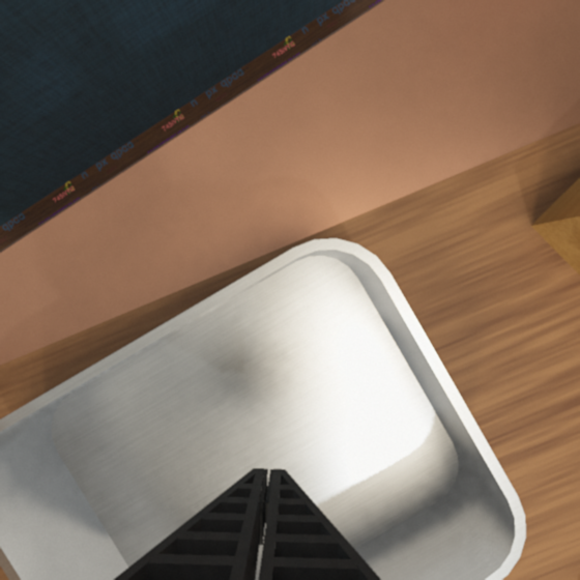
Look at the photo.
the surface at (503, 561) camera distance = 7.2 in
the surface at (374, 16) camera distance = 9.4 in
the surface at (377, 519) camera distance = 9.7 in
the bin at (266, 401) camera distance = 9.6 in
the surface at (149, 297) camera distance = 9.6 in
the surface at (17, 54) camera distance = 20.4 in
